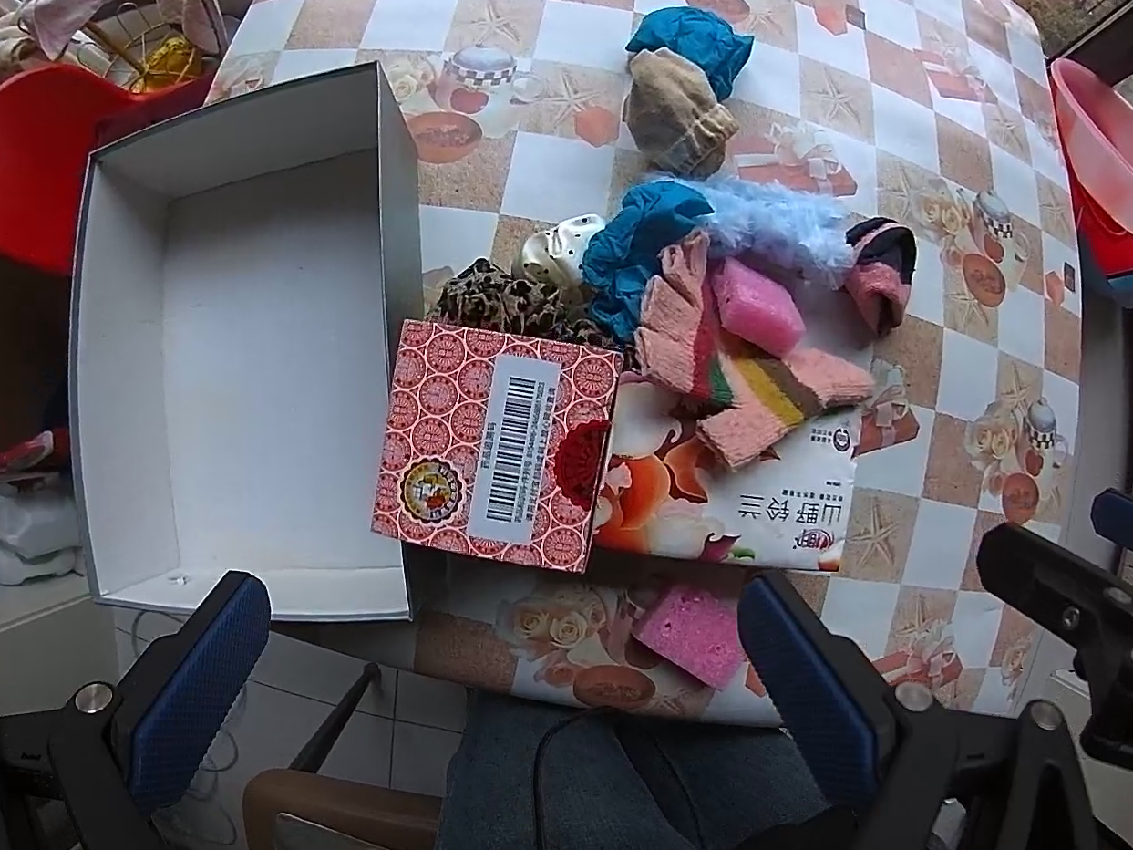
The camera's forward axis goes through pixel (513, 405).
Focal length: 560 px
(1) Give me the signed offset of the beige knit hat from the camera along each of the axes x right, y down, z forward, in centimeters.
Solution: 9.8, -16.6, 27.2
